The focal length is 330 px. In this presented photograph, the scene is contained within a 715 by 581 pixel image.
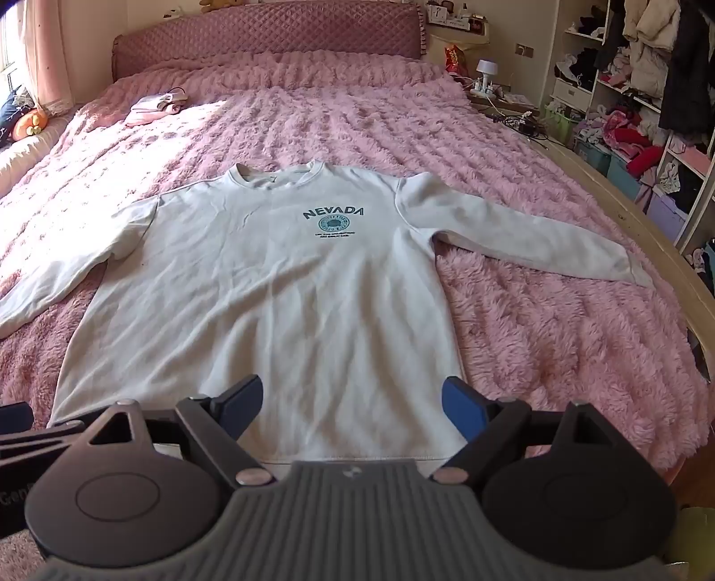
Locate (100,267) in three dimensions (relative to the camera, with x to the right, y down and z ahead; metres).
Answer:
(-0.415, -0.055, 0.437)

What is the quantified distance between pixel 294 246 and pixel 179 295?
17.8 centimetres

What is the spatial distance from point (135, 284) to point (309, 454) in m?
0.34

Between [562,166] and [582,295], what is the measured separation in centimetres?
85.8

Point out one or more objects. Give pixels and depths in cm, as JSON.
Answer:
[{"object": "headboard", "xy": [267, 35], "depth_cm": 151.2}]

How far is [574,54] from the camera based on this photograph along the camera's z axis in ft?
5.77

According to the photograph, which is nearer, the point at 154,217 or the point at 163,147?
the point at 154,217

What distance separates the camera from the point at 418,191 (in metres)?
0.59

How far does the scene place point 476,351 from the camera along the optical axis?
36.8cm

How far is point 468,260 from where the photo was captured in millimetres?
469

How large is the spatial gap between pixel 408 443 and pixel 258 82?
1.71 metres

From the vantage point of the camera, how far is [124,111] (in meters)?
1.16

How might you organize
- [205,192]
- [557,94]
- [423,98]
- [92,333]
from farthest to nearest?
1. [557,94]
2. [423,98]
3. [205,192]
4. [92,333]

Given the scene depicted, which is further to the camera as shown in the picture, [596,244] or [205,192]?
[205,192]

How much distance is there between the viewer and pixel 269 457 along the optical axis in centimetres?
28.7

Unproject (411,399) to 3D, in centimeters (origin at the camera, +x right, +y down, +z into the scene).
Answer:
(6.1, 10.1, 33.2)

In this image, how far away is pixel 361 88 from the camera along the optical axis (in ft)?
4.61

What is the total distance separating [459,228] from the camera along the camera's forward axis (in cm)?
52.3
